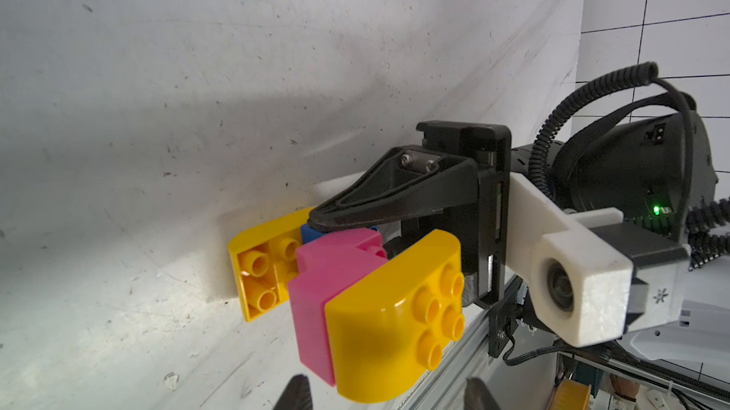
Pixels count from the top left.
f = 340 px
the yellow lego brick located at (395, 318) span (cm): 5.2
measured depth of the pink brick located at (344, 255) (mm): 132
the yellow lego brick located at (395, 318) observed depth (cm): 10.0
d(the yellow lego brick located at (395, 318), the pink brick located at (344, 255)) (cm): 4.0
